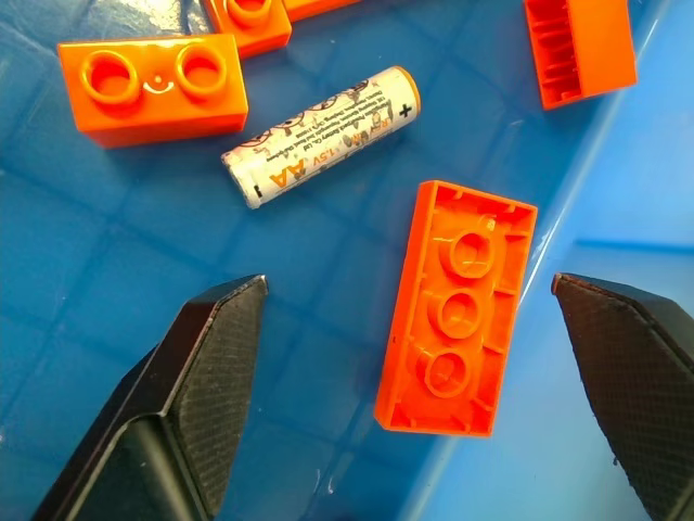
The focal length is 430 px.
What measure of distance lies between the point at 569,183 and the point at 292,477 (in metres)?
0.12

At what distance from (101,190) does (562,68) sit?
0.13 m

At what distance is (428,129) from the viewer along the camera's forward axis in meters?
0.12

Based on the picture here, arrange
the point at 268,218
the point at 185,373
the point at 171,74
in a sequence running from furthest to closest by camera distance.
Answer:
the point at 268,218 → the point at 171,74 → the point at 185,373

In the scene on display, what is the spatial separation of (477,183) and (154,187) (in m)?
0.09

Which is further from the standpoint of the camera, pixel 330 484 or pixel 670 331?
pixel 330 484

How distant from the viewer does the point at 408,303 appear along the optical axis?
0.11 m

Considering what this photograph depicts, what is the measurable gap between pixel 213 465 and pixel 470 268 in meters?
0.08

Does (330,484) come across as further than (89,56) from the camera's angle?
Yes

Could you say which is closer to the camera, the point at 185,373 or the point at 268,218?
the point at 185,373

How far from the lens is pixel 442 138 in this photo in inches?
4.68

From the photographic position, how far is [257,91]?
0.10 metres

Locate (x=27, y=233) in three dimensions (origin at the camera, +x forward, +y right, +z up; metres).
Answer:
(0.091, -0.068, 0.006)

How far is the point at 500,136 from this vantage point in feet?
0.41

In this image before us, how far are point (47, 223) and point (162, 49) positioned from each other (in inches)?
1.79

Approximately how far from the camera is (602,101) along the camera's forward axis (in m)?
0.13

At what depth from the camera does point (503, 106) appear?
4.91 inches

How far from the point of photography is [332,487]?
0.12m

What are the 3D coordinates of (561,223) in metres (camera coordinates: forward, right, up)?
(0.125, 0.065, 0.011)

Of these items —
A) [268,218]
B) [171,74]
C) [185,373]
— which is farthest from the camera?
[268,218]

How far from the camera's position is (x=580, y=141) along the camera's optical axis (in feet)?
0.43

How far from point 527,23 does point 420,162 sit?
2.15 inches

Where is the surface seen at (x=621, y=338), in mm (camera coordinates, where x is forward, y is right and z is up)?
(75, 50, -14)
